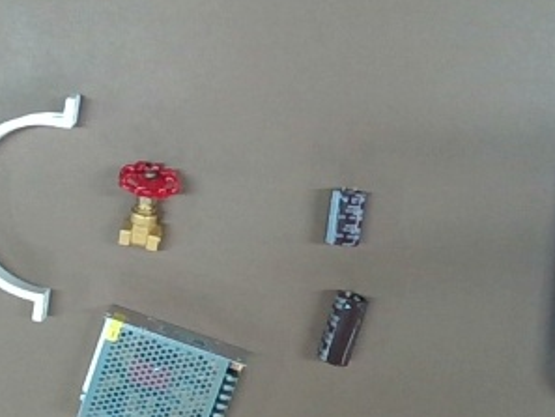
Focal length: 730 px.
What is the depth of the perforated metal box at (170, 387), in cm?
65.2
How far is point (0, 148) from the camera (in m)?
0.638
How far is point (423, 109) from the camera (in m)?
0.629
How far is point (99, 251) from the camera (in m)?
0.652
